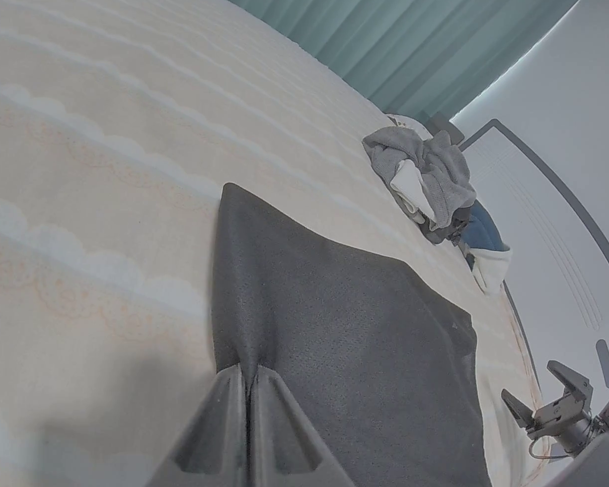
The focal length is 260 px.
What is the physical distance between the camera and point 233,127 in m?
0.213

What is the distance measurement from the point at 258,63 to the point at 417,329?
1.484 feet

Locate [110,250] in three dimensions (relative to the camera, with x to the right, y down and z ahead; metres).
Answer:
(-0.084, 0.003, 0.093)

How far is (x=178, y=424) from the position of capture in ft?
0.258

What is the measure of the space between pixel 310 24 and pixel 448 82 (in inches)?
36.20

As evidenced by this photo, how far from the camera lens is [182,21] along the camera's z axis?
0.305 m

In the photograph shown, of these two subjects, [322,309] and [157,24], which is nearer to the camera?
[322,309]

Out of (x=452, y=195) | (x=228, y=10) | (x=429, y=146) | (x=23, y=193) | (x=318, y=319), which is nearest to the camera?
(x=23, y=193)

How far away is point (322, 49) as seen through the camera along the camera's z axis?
1.259 metres

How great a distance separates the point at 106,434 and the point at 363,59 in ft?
5.692

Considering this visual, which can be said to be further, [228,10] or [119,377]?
[228,10]

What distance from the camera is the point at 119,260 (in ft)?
0.307

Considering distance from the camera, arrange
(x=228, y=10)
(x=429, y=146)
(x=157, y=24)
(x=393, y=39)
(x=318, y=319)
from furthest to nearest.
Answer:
(x=393, y=39) → (x=228, y=10) → (x=429, y=146) → (x=157, y=24) → (x=318, y=319)

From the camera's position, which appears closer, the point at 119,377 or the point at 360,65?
the point at 119,377

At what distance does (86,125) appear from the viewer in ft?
0.360

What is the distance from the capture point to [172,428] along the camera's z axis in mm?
76

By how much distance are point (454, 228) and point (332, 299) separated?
0.535m

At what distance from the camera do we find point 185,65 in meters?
0.221

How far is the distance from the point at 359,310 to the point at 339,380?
0.052 meters

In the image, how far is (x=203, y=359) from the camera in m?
0.100

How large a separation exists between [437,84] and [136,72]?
1.816 meters

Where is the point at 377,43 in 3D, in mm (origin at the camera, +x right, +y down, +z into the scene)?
(464, -1104, 1241)

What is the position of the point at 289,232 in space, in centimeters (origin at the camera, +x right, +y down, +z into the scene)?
(-0.9, -0.7, 16.5)
